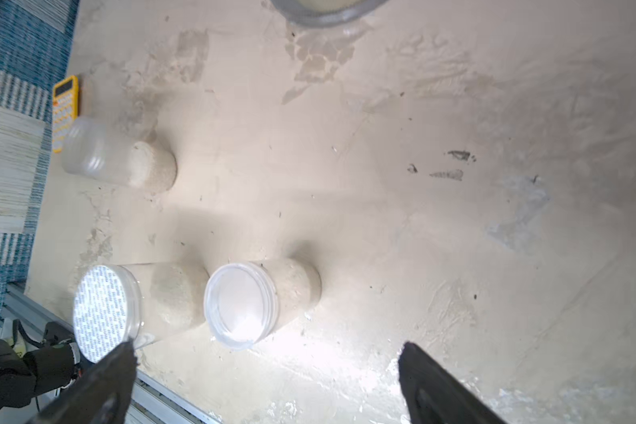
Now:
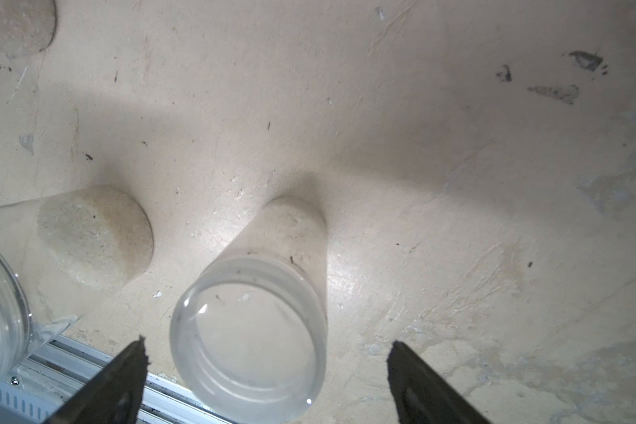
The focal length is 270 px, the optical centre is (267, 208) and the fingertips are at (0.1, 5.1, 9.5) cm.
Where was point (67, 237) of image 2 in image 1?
[164, 289]
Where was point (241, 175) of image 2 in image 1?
[265, 247]
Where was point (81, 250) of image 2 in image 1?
[171, 298]
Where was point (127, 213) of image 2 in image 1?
[199, 274]
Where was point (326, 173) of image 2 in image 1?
[316, 240]
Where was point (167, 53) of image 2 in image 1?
[227, 183]
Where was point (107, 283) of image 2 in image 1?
[182, 320]
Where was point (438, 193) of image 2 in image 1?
[391, 246]
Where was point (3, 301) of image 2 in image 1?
[136, 310]
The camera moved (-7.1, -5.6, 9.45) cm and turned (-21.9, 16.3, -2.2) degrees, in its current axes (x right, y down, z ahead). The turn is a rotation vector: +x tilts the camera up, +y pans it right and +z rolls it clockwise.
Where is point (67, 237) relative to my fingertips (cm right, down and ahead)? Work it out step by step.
Match in image 1: (164, 289)
Lens distortion: small, but non-square pixels can throw off triangulation
Estimated depth ≈ 16.6 cm
Right of the camera = (x − centre x) × depth / focal length = (67 − 267) × 16.6 / 270 = -12.3 cm
Down from the camera = (y − centre y) × depth / focal length = (237 − 208) × 16.6 / 270 = 1.8 cm
Offset = (right, down, depth) − fingertips = (-12.3, 1.8, 16.6) − (0.1, 5.1, 9.5) = (-12.4, -3.3, 7.1) cm
Between the fingers? no
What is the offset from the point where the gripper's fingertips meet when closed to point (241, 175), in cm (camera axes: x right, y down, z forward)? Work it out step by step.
Match in image 1: (265, 247)
Lens distortion: small
Corrected for the turn = (265, 247) rotated by (21.9, -16.3, 2.2) degrees = (185, 139)
Parallax in x = 185 − 241 = -56 px
Pixels from centre = 185 − 267 = -82 px
Depth = (focal length × move right − pixels from centre × move ahead) / parallax = (270 × (-7.1) − (-82) × 9.45) / (-56) = (-1917 − (-774.9)) / (-56) = -1142.1 / (-56) = 20.4 cm
Right of the camera ≈ -2.0 cm
Down from the camera ≈ -2.3 cm
Offset = (right, down, depth) − fingertips = (-2.0, -2.3, 20.4) − (0.1, 5.1, 9.5) = (-2.1, -7.4, 10.9) cm
Between the fingers? no
